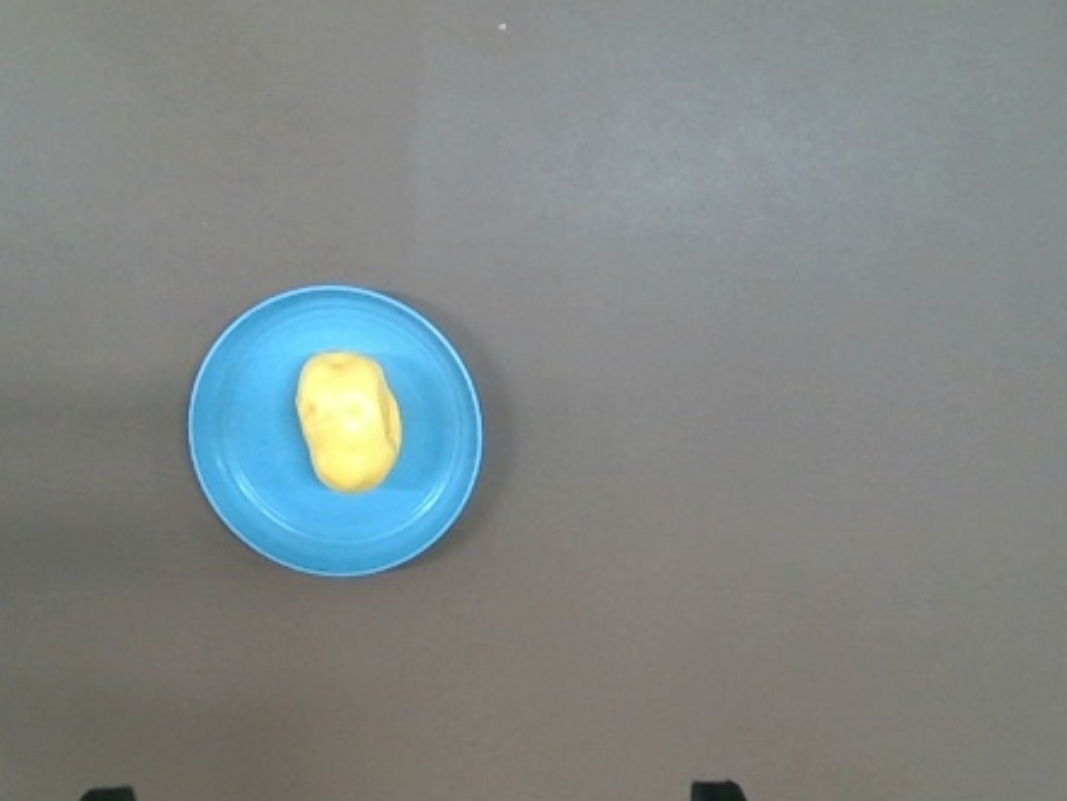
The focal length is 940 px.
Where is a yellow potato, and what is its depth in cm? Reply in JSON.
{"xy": [352, 417], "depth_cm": 59.4}
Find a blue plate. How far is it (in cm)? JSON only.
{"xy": [260, 480], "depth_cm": 65.2}
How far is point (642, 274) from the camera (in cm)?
61.7
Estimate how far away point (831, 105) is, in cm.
58.9
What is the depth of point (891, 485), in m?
0.638
